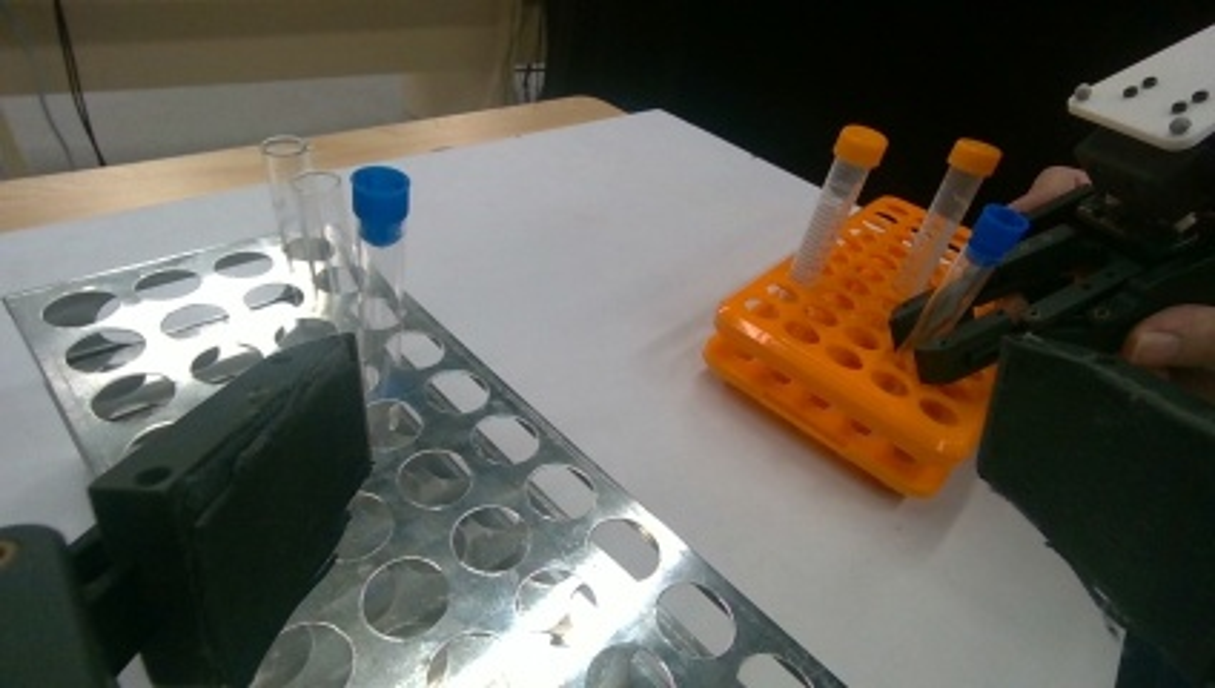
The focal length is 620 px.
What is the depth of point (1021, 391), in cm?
8.2
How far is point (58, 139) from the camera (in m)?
1.234
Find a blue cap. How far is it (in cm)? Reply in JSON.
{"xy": [382, 182], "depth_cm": 17.7}
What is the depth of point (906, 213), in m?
0.435
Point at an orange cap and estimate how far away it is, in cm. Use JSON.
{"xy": [863, 141], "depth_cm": 27.6}
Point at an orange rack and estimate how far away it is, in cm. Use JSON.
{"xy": [798, 351], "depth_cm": 28.2}
